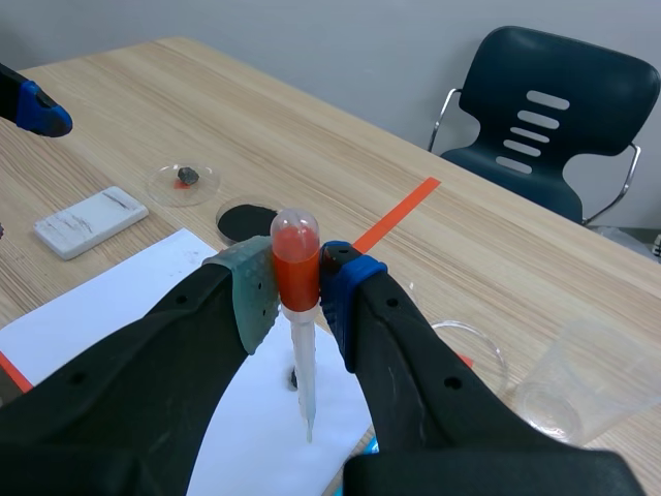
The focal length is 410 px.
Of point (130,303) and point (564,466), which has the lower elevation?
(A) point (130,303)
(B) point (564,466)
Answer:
(A) point (130,303)
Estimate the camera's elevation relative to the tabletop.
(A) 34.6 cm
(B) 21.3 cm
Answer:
(A) 34.6 cm
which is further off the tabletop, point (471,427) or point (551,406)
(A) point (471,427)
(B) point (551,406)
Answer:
(A) point (471,427)
